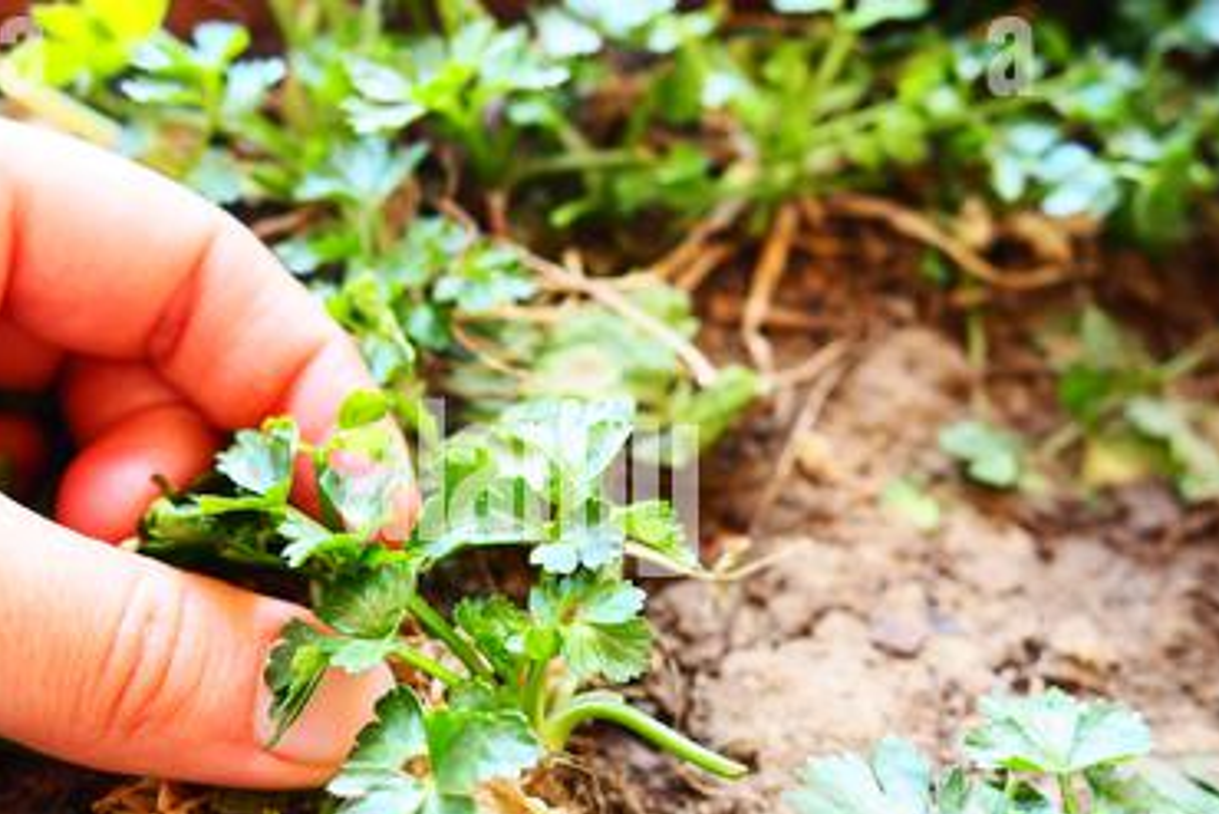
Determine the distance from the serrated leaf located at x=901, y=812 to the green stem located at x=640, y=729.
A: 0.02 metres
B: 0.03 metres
B

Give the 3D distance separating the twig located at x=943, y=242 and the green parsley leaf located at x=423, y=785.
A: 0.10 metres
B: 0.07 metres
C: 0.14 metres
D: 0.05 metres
C

